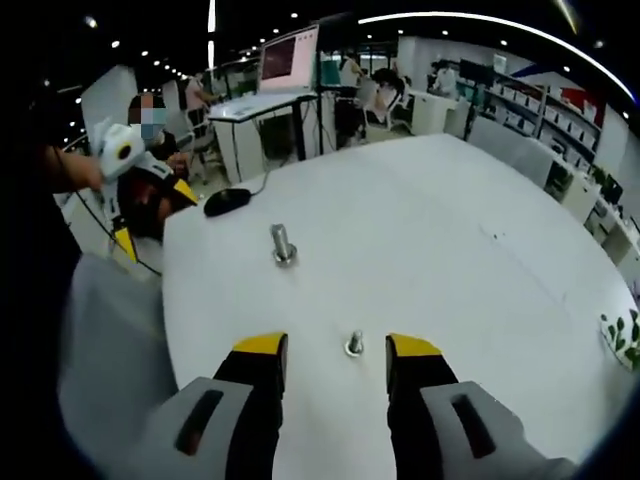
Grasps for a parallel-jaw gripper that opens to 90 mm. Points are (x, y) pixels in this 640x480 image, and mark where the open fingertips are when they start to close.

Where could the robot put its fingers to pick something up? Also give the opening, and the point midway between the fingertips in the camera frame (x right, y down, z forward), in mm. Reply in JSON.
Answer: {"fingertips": [[338, 357], [372, 329]], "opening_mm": 47, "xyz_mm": [30, 102, 203]}

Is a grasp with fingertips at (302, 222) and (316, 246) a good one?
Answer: No

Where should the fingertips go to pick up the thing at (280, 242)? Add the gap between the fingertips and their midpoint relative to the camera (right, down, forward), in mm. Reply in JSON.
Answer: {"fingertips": [[271, 258], [291, 230]], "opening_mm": 58, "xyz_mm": [-64, -1, 295]}

